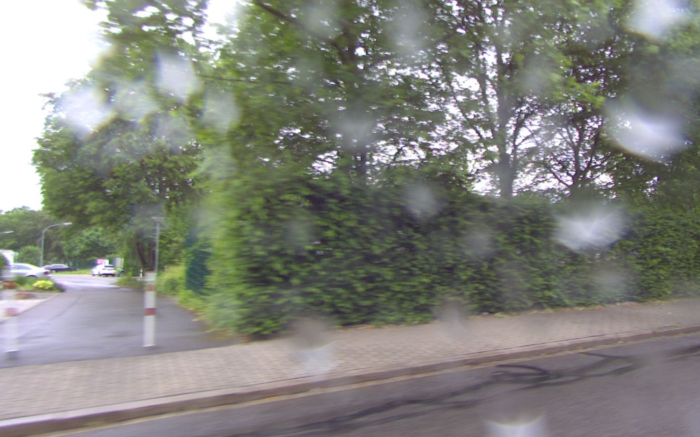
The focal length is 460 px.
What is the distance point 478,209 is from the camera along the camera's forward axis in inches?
341

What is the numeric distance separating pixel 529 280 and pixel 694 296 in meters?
5.75

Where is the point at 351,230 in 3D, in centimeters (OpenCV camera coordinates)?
(4, 20, 778)

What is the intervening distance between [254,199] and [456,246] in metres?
3.84

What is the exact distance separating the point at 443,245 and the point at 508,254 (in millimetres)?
1646

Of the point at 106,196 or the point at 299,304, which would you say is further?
the point at 106,196

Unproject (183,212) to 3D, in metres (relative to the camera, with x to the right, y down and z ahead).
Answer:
(-8.69, -0.25, 25.02)

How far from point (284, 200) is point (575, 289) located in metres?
6.88

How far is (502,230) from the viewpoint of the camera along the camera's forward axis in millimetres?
8924

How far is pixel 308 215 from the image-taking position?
7253mm

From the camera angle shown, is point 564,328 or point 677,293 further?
point 677,293

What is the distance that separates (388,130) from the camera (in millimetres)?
8939

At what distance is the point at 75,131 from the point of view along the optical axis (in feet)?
81.4

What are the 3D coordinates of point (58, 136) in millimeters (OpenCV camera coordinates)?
(-14684, -3961, 24925)

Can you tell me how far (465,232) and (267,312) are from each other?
12.7 ft

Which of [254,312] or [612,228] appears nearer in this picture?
[254,312]

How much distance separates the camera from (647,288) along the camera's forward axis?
1084 cm

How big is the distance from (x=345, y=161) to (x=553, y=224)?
4646 millimetres

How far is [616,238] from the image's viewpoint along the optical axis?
10361 millimetres

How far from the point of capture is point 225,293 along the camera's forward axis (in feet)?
26.7

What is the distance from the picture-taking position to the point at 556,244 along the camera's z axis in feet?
31.4

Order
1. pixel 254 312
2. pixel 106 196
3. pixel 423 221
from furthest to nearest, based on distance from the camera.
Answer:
1. pixel 106 196
2. pixel 423 221
3. pixel 254 312

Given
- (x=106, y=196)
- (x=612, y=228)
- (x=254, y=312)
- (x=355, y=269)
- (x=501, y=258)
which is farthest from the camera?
(x=106, y=196)
